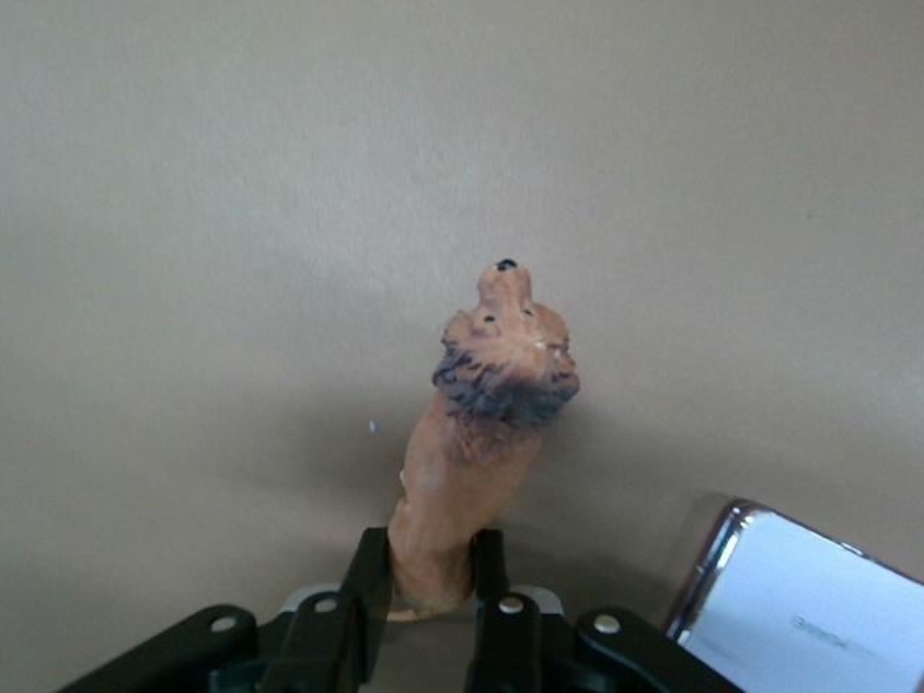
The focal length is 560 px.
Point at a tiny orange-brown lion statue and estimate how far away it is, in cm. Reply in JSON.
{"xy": [506, 378], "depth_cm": 11.5}
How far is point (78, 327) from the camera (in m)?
0.185
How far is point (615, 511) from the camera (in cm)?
19.3
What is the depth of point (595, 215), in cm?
18.8
